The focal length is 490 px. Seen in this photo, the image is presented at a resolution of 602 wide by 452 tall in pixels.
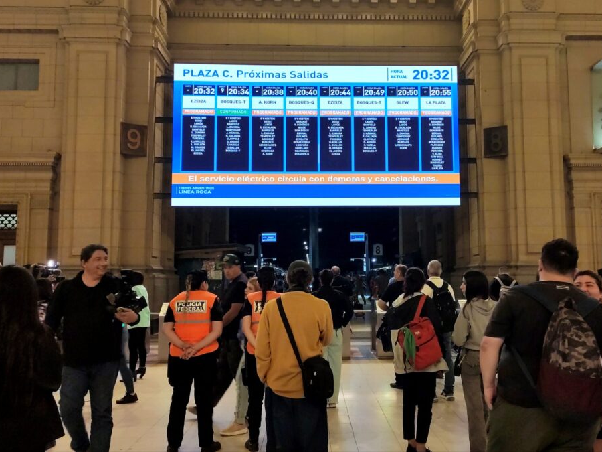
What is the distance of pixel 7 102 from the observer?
11.2m

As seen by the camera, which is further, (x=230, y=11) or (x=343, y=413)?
(x=230, y=11)

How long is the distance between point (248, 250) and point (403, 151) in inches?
234

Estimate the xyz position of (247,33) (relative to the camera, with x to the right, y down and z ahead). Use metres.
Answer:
(-1.36, -4.87, 12.53)

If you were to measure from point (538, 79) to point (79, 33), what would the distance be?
1033cm

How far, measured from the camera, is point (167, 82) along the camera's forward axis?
11761 mm

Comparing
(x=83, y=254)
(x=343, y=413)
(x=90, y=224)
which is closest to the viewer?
(x=83, y=254)

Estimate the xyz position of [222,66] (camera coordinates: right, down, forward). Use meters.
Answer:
(-1.81, -3.68, 11.43)

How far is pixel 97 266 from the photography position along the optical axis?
12.3 ft

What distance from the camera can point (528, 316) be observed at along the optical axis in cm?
226

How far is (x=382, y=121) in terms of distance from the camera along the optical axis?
11437 mm

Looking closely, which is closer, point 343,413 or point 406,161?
point 343,413

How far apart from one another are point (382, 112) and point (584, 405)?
33.0ft

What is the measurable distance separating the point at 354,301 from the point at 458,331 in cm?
935

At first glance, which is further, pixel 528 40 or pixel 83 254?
pixel 528 40

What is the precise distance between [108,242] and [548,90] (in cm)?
1040

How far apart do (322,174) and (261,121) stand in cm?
187

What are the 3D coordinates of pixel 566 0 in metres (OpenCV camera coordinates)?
(6.26, -5.31, 11.50)

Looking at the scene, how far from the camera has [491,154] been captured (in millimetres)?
11345

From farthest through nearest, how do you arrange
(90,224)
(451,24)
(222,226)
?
(222,226) → (451,24) → (90,224)

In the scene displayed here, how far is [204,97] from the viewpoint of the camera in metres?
11.4

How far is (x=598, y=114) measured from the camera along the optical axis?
1153 centimetres

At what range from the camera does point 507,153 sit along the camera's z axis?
440 inches
